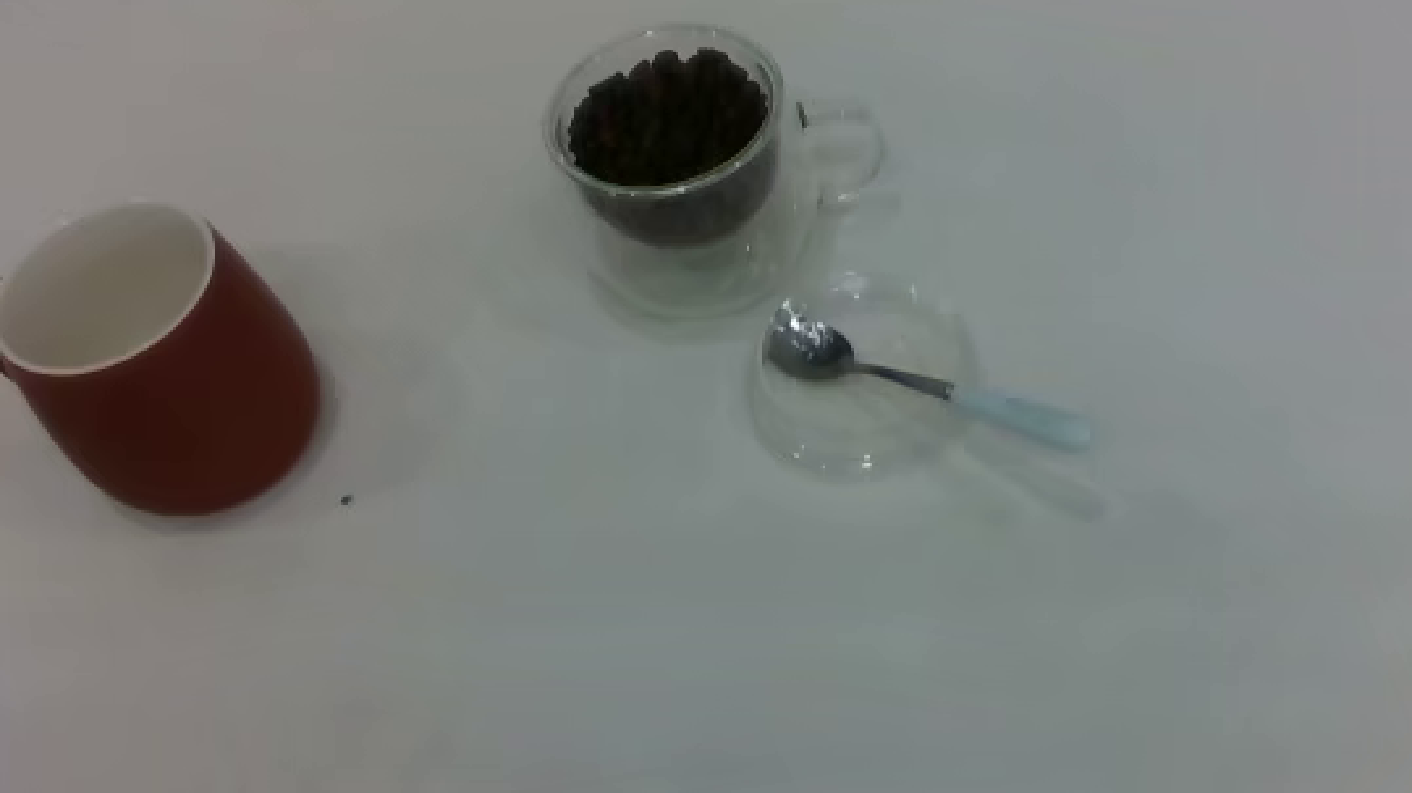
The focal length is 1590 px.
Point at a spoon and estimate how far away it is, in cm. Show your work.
Location: (813, 352)
Edge pixels: (771, 331), (1076, 451)
Span in the image = sqrt((1076 - 771)**2 + (451 - 331)**2) = 328 px
True span ~ 12.5 cm
Depth = focal length * true span / span in the image = 1590 * 12.5 / 328 = 60.6 cm
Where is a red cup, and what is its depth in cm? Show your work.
Location: (153, 354)
Edge pixels: (60, 443), (259, 281)
Span in the image = sqrt((259 - 60)**2 + (443 - 281)**2) = 257 px
True span ~ 8.7 cm
Depth = focal length * true span / span in the image = 1590 * 8.7 / 257 = 53.8 cm
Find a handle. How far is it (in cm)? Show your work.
Location: (1051, 425)
Edge pixels: (950, 392), (1090, 438)
Span in the image = sqrt((1090 - 950)**2 + (438 - 392)**2) = 147 px
True span ~ 5.4 cm
Depth = focal length * true span / span in the image = 1590 * 5.4 / 147 = 58.4 cm
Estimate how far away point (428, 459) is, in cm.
58.8
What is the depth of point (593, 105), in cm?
58.3
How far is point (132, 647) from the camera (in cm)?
56.0
